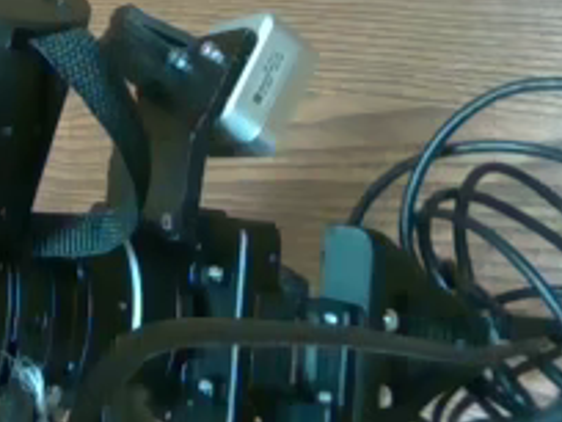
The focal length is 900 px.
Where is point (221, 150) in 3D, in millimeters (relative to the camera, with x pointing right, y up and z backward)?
(-19, 19, -287)

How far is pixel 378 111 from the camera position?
0.508 m

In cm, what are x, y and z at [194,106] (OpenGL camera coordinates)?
(-2.7, 3.2, -27.8)

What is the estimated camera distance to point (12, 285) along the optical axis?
239mm

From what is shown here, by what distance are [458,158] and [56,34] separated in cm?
31.9

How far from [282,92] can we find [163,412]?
0.107 metres

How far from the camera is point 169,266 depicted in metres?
0.265

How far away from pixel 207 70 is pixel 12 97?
96 mm

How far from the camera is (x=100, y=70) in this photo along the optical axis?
209mm

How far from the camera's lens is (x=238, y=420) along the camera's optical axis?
26.0 centimetres

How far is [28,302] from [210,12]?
35.5cm

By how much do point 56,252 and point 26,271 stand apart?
11 mm

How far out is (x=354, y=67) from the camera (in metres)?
0.516

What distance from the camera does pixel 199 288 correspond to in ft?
0.879

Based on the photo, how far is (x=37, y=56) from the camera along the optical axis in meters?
0.198

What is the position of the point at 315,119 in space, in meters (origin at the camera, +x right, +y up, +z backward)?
(0.018, 0.052, -0.522)

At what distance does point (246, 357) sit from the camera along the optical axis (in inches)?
10.17
